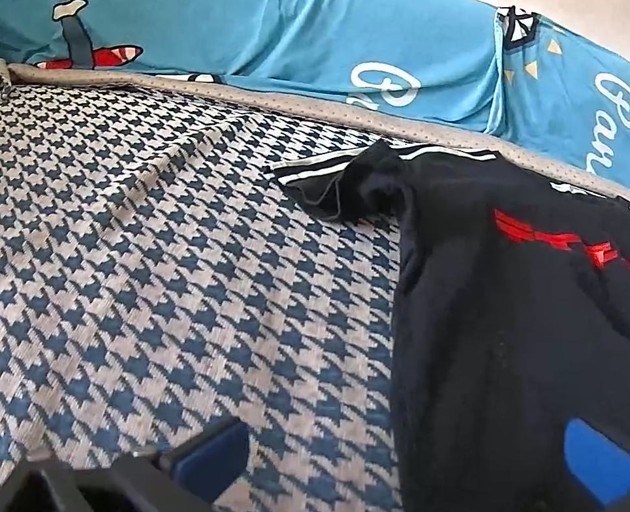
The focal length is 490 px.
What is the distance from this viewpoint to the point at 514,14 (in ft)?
1.636

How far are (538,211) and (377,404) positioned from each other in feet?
0.905

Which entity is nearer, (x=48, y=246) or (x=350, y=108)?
(x=48, y=246)

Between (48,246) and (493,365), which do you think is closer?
(493,365)

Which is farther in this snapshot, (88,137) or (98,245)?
(88,137)

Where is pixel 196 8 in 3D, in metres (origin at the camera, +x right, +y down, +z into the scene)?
(-0.148, -0.287, 0.503)

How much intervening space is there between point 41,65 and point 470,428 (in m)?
0.608

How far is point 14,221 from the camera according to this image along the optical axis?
297 mm

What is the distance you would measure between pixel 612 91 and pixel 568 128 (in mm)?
84

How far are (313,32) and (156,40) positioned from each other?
18.5 centimetres

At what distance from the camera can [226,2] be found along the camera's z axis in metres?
0.501

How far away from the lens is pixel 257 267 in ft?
1.008

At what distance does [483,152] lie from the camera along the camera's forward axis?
495 millimetres

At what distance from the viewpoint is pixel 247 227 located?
33.8 centimetres

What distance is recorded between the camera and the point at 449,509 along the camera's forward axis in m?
0.186

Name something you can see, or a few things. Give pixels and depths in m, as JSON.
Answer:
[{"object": "black shirt", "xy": [540, 328], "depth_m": 0.293}, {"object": "houndstooth bed cover", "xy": [103, 275], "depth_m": 0.274}, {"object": "blue printed bolster", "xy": [299, 27], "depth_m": 0.505}]

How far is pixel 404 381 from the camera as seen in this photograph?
241mm

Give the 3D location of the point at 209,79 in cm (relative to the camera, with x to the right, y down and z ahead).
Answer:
(-12.2, -19.5, 50.6)
